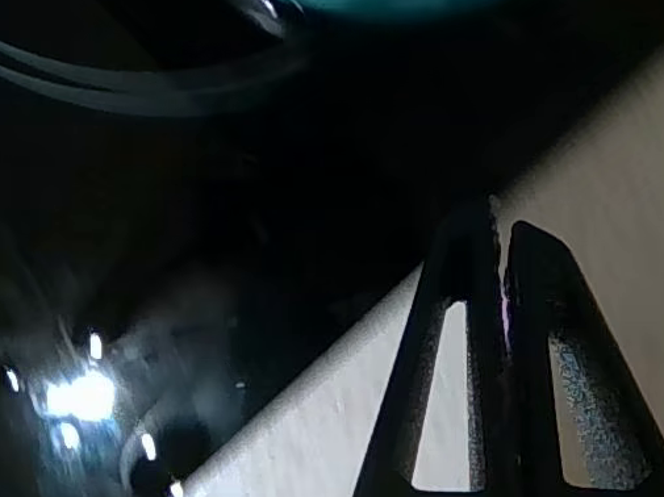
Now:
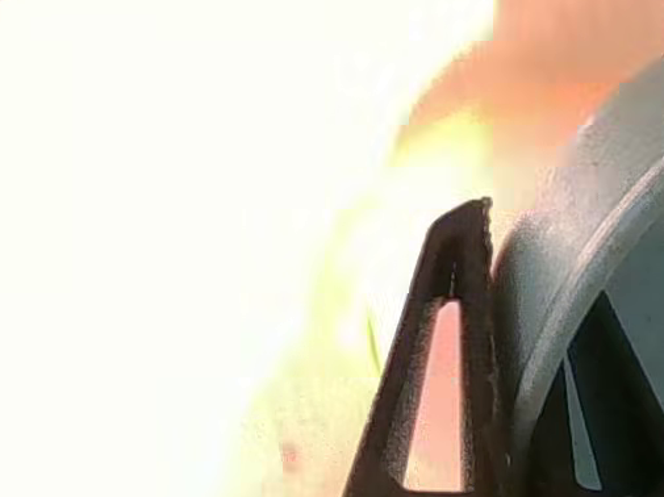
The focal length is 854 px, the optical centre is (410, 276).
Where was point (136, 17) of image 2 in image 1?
[301, 486]
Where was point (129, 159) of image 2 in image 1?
out of view
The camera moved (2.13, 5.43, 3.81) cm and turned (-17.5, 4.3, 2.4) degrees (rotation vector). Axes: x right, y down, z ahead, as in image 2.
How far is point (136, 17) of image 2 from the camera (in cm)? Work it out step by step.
Same point in image 1: (301, 486)
Lens distortion: small
Without the rotation = (301, 486) rotated by (17.5, -4.3, -2.4) degrees = (242, 227)
Shift in y = 227 - 17 = 210 px
Pixels from centre = 227 - 276 = -49 px
Depth = (focal length × move down - pixels from centre × move ahead) / shift = (854 × 5.43 - (-49) × 3.81) / 210 = (4637.22 - (-186.69)) / 210 = 4823.91 / 210 = 23.0 cm
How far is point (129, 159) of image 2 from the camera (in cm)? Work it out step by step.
Same point in image 1: out of view, so can't triangulate
Depth ≈ 24.4 cm
